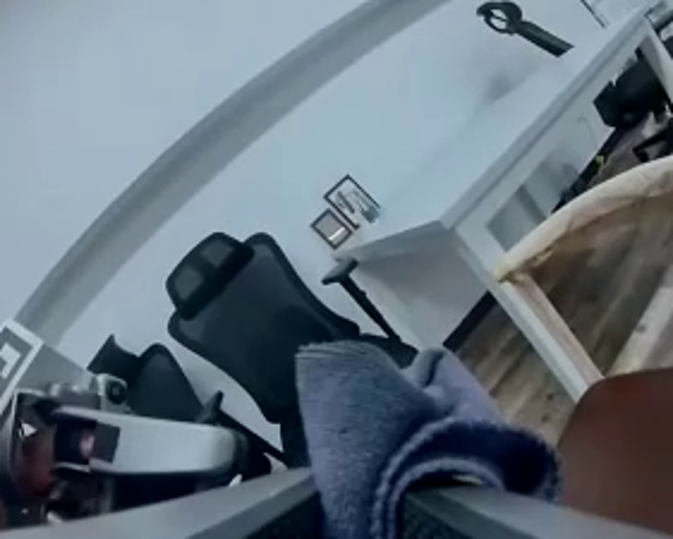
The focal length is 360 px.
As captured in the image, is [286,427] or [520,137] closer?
[520,137]

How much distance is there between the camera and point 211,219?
144.1cm

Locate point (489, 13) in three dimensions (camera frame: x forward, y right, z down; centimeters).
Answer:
(141.2, 67.7, -120.0)

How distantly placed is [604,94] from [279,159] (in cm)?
143.1

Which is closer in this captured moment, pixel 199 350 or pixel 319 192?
pixel 199 350

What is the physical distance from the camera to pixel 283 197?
1505 millimetres

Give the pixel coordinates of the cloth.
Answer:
(398,432)

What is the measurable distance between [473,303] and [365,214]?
667mm

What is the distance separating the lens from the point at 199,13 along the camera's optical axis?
51.67 inches

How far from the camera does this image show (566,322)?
1.176 m

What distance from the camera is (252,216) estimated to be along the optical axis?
147.6 centimetres

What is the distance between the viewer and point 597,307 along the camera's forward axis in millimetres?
1093

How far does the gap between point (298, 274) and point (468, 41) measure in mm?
1521

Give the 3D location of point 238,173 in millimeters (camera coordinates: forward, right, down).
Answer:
(1467, -405, -395)

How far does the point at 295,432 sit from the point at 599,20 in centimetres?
250.0

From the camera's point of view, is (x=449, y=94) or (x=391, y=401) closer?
(x=391, y=401)

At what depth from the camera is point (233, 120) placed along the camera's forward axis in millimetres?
1461

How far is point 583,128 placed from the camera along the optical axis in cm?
181.2
